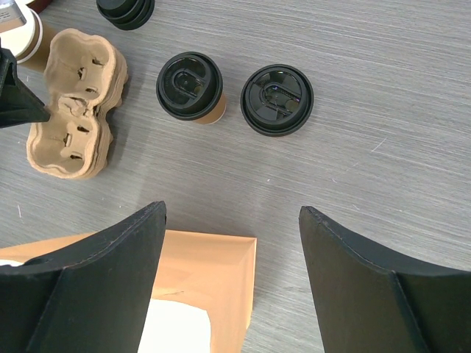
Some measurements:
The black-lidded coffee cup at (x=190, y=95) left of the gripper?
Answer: yes
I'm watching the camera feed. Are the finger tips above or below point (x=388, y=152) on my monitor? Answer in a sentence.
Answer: In the photo, the finger tips are below point (x=388, y=152).
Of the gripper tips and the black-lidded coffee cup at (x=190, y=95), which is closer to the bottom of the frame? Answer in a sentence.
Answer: The gripper tips are closer to the bottom edge than the black-lidded coffee cup at (x=190, y=95).
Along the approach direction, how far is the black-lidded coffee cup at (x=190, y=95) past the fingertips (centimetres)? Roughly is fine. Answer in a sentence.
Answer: Along the tool axis, the black-lidded coffee cup at (x=190, y=95) sits beyond the tool tip by 23 centimetres.
